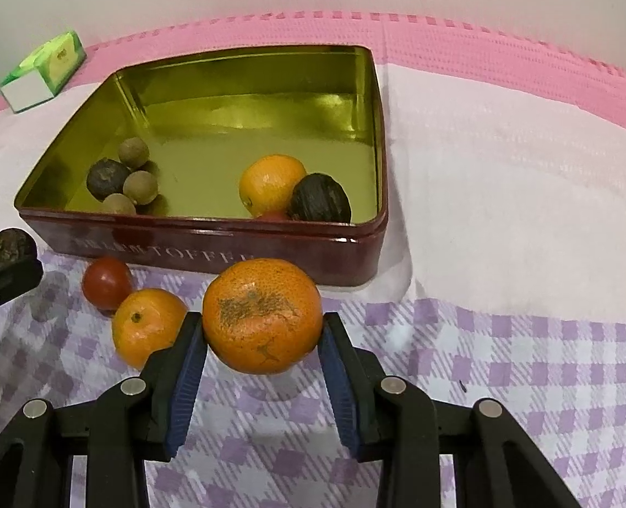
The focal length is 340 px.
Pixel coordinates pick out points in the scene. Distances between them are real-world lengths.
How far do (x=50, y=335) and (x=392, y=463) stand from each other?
21.1 cm

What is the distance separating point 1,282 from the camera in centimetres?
11.5

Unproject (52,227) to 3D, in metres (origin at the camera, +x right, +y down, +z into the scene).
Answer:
(-0.161, -0.015, 0.165)

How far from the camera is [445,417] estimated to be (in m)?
0.07

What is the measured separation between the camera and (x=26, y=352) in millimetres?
157

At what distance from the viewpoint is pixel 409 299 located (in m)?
0.17

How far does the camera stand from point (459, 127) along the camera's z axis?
244 millimetres

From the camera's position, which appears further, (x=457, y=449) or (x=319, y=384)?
(x=319, y=384)

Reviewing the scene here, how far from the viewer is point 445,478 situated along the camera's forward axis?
12.2 cm

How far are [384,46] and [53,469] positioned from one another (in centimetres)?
41.8

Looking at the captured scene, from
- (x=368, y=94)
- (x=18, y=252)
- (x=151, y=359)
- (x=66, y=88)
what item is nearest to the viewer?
(x=151, y=359)

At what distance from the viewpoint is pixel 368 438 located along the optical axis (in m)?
0.07

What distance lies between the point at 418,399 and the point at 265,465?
96mm

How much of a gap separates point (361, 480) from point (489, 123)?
0.898 feet

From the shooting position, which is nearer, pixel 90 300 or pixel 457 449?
pixel 457 449

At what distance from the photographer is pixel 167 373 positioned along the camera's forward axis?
8.0 cm

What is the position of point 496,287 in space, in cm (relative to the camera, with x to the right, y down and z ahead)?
(10.6, 2.0, 17.4)

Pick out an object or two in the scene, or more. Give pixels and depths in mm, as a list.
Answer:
- small tomato (107, 283): 159 mm
- big mandarin (262, 315): 103 mm
- open toffee tin (208, 255): 166 mm
